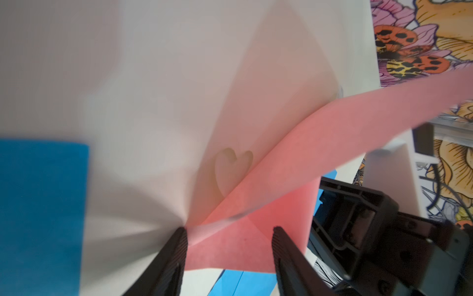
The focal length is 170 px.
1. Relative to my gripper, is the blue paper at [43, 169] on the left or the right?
left
